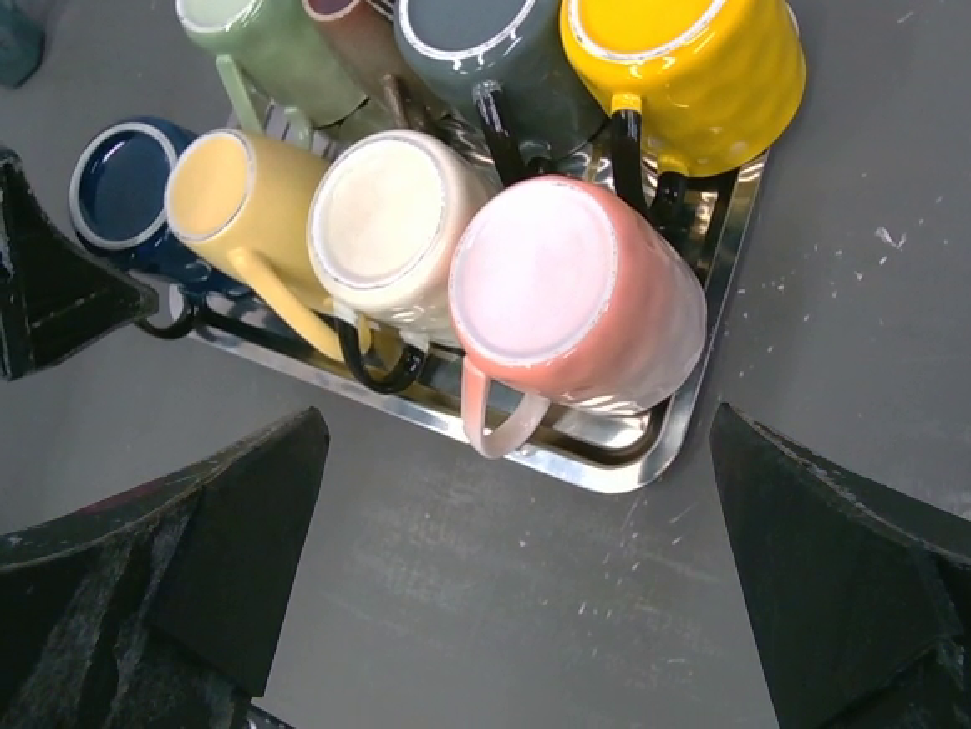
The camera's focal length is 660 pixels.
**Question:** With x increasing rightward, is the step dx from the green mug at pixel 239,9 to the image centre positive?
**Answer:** Yes

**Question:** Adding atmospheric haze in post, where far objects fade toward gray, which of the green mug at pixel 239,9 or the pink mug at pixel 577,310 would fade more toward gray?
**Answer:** The green mug

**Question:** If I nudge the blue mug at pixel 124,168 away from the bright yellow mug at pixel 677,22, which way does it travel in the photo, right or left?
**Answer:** Left

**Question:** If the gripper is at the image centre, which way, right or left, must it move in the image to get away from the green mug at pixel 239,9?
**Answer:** Right

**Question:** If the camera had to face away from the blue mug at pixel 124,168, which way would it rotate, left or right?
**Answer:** Right

